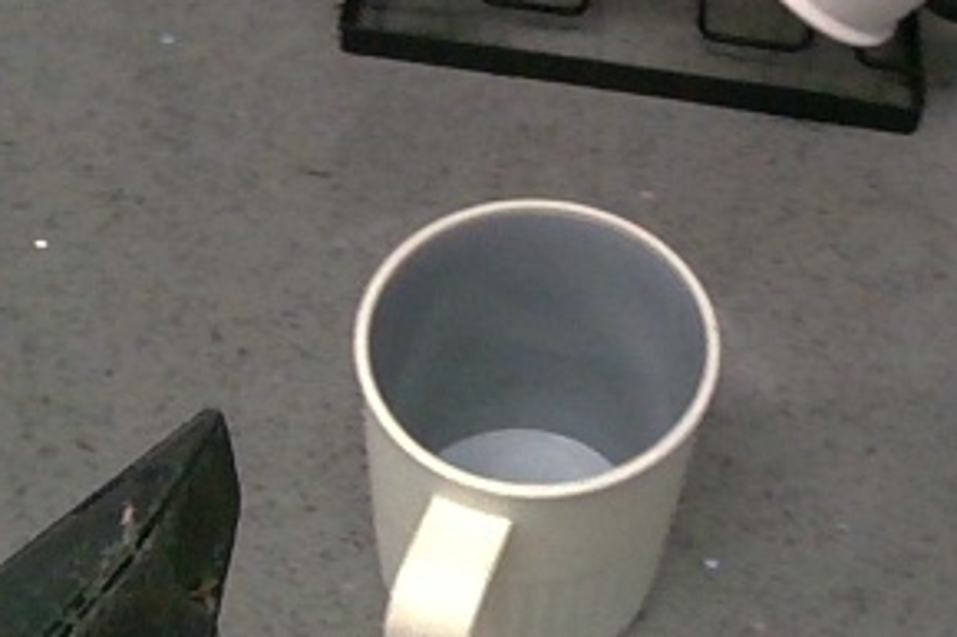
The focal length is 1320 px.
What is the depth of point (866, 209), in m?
0.47
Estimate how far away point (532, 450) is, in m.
0.38
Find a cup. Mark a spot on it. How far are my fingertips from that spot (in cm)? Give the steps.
Where the fingertips would meet: pixel (748, 446), depth ≈ 10.0 cm
Cup: pixel (536, 335), depth ≈ 35.4 cm
Forward = object depth − fingertip depth = 35.4 − 10.0 = 25.4 cm
Right of the fingertips ≈ -3.7 cm
Down from the fingertips ≈ 2.7 cm
Total distance = √(forward² + right² + down²) = √(25.4² + (-3.7)² + 2.7²) = 25.8 cm
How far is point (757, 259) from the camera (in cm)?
44.7
